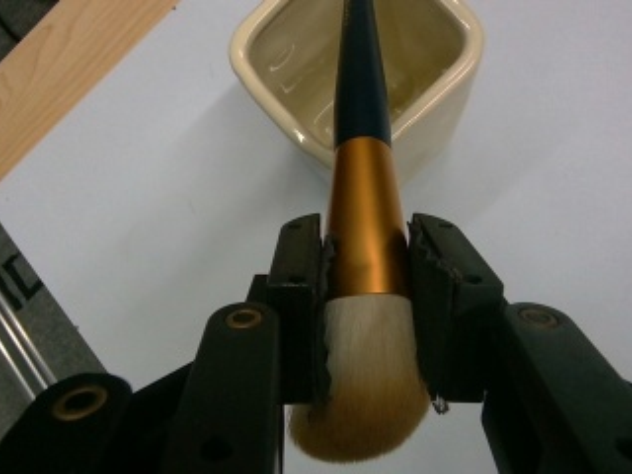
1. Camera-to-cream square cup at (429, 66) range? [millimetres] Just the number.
221
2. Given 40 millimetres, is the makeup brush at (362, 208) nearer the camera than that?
no
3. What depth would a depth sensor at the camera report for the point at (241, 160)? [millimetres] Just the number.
285
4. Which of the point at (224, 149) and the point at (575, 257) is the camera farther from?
point at (224, 149)
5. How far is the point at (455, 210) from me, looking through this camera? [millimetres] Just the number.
255
